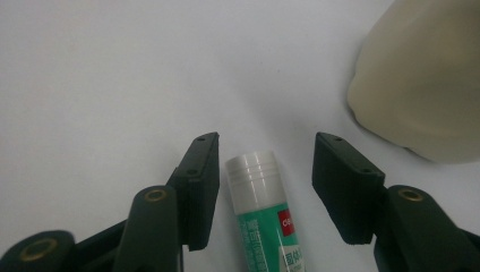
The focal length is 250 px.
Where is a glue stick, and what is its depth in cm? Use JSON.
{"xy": [263, 210], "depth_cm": 11.3}
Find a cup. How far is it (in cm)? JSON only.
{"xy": [421, 85], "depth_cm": 10.1}
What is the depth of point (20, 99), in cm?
12.6
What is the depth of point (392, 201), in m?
0.064
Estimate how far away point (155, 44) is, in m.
0.148
